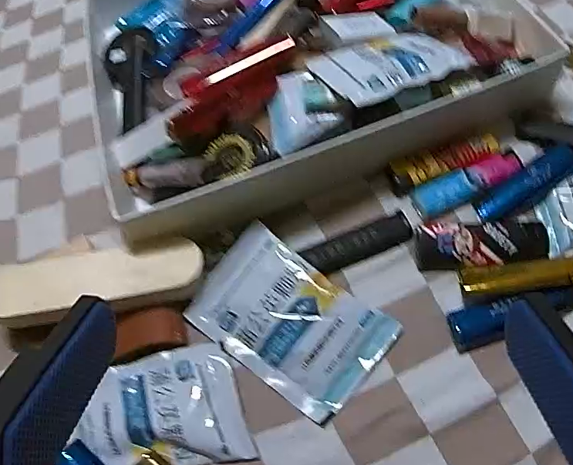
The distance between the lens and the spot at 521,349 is 3.7 inches.
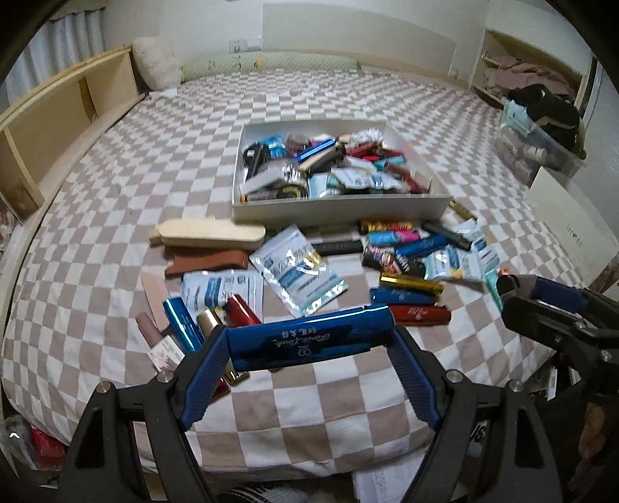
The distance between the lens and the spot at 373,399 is 7.5 inches.
